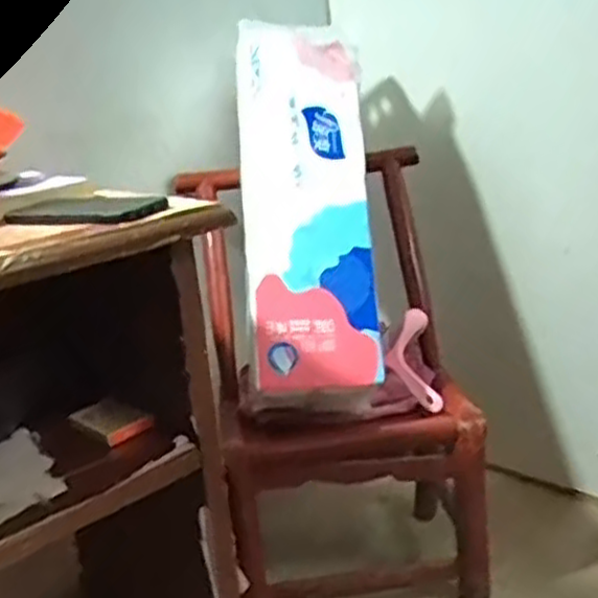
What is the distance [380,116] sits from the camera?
58.49 inches

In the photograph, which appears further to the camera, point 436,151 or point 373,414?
point 436,151

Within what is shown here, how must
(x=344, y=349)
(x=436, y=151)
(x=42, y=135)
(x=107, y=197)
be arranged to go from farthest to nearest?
(x=436, y=151) > (x=42, y=135) > (x=344, y=349) > (x=107, y=197)

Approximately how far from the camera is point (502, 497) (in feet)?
4.708

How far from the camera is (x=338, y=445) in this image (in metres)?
1.164

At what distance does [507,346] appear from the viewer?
1530 mm

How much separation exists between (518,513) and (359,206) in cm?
66.3

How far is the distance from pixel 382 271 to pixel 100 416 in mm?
525

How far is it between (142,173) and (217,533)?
604 millimetres

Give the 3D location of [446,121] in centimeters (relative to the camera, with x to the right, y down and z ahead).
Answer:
(24.6, -29.5, 135.4)

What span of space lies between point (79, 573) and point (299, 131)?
30.04 inches

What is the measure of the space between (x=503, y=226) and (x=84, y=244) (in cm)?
102.1

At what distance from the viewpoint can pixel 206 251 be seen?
125.5 cm

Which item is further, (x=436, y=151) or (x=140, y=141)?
(x=436, y=151)

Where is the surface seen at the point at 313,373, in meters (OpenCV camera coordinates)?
(0.019, 0.101, 1.077)

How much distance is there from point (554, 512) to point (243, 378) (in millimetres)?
626

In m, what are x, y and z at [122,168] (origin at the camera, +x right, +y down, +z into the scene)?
(-0.275, -0.203, 1.256)

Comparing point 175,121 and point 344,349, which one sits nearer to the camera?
point 344,349

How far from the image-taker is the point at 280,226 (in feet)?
3.669

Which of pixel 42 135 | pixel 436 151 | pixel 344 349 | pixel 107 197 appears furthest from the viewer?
pixel 436 151

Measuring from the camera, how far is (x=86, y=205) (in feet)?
3.019

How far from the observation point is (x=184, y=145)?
1.302m

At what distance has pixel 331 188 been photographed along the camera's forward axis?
115.0cm
